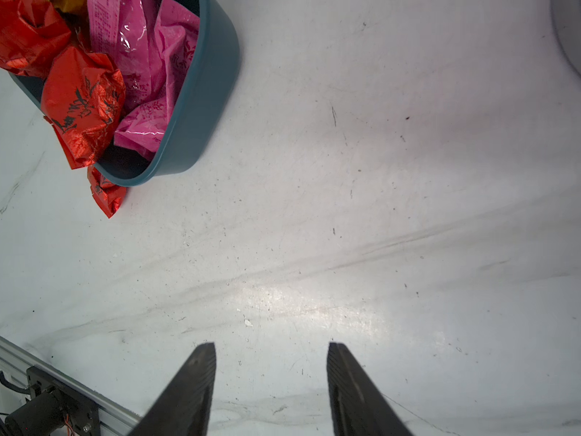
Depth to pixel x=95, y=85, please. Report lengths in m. 0.172 metres
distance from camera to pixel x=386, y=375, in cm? 20.8 centimetres
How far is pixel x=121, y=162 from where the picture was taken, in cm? 21.1 centimetres
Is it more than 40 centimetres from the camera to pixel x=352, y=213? no
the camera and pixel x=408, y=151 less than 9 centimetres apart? no
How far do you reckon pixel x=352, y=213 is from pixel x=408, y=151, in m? 0.057 metres
